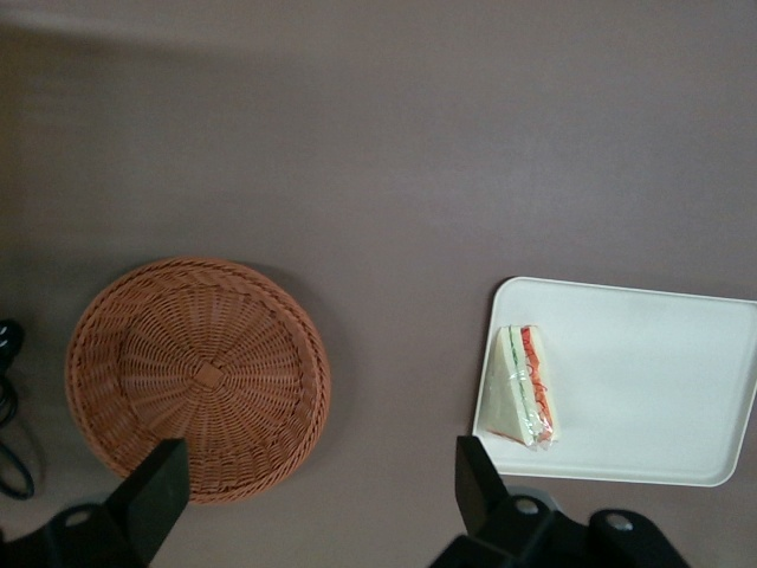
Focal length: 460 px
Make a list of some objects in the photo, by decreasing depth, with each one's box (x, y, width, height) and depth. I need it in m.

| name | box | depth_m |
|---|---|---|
| white rectangular tray | [473, 277, 284, 209] | 0.605 |
| wrapped sandwich | [484, 325, 75, 122] | 0.559 |
| brown wicker basket | [66, 258, 264, 245] | 0.548 |

